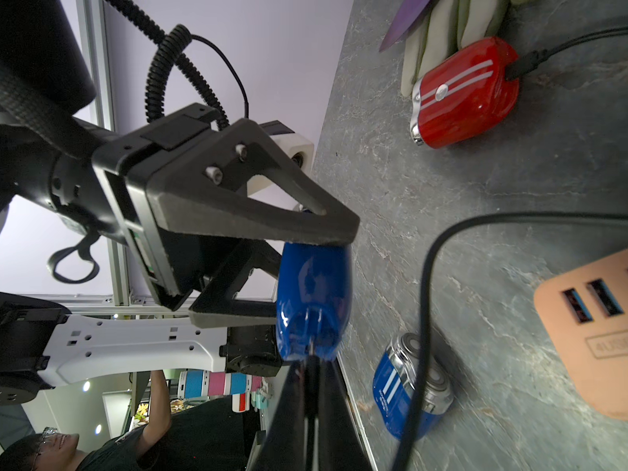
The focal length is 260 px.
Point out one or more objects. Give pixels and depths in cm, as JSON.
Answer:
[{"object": "blue shaver", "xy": [313, 310], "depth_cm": 9.6}]

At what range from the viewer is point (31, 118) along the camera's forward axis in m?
0.10

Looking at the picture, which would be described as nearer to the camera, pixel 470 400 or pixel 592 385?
pixel 592 385

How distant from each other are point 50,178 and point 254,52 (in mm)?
430

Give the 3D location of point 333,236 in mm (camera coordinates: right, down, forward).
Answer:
(7, 0, 101)

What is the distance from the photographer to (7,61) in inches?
3.74

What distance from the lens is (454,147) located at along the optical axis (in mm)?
209

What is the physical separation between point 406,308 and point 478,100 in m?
0.16

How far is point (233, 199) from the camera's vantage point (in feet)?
0.30

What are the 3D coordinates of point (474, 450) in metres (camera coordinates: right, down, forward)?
(0.104, 0.130, 0.177)

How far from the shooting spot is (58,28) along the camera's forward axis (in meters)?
0.11

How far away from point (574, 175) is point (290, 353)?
16.2cm

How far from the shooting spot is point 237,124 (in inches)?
4.40

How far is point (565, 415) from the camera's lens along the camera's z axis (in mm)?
135

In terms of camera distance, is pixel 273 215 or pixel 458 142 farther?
pixel 458 142

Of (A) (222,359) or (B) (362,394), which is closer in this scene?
(B) (362,394)

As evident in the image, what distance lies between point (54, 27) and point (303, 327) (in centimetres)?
15.6

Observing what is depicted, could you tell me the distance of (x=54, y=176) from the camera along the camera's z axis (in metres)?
0.12
